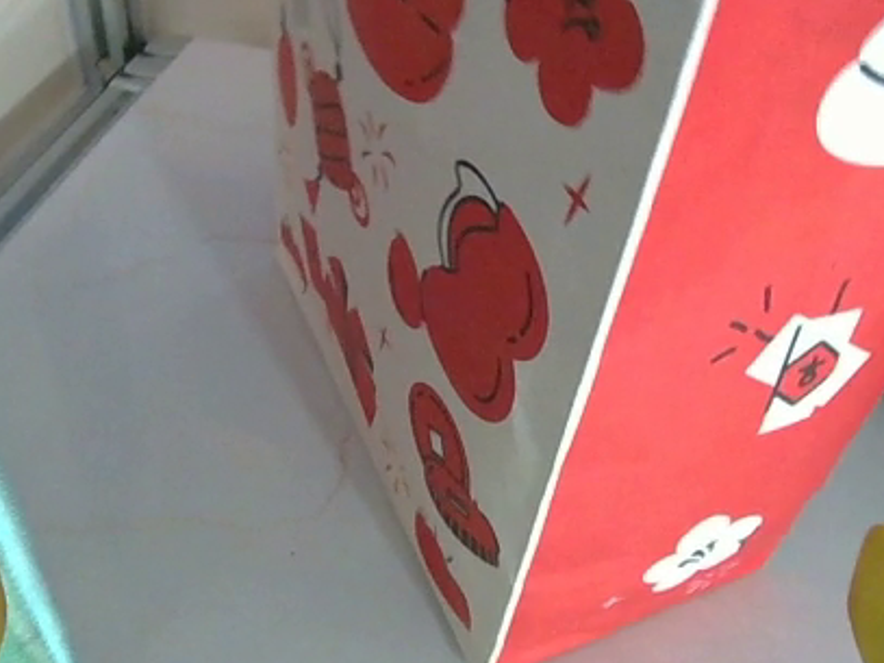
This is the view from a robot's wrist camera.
### Side offset from my fingertips to the bag near [626, 127] in cm?
Right: 3.2 cm

### I need the approach-axis distance from the fingertips to the bag near [626, 127]. Measure in cm.
About 6.0 cm

### Does the hand have to go higher or lower in its camera image to point at the bag near [626, 127]?
Up

